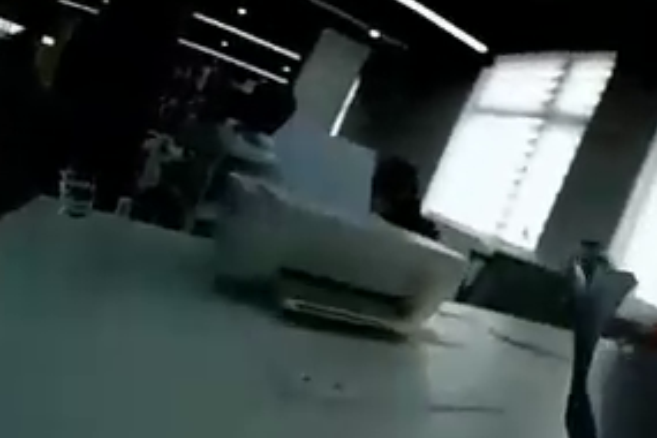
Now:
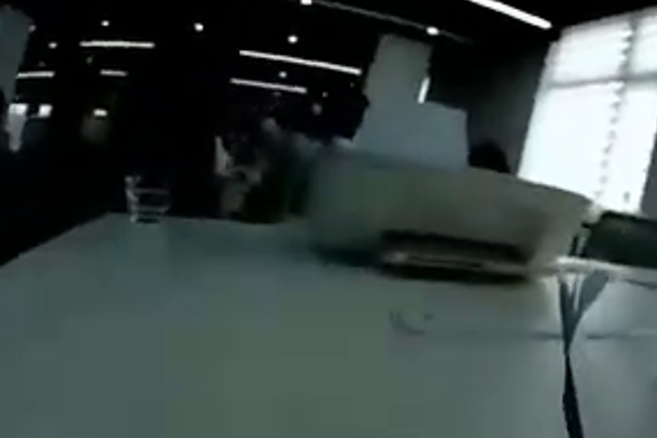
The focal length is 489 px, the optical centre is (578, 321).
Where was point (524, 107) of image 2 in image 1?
[445, 126]
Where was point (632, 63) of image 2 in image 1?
[557, 103]
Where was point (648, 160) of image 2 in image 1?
[553, 201]
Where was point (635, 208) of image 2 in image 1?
[531, 247]
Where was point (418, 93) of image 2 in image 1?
[346, 93]
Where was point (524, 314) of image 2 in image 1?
[396, 380]
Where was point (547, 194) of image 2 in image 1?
[433, 255]
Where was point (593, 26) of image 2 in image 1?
[527, 59]
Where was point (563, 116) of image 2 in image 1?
[480, 142]
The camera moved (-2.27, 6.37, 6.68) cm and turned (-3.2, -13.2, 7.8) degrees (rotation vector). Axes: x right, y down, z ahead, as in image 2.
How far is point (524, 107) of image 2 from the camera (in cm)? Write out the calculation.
Match in image 1: (445, 126)
Lens distortion: too large to triangulate
Depth ≈ 469.5 cm
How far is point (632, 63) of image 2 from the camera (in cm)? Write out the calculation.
Match in image 1: (557, 103)
Lens distortion: too large to triangulate
Depth ≈ 355.7 cm
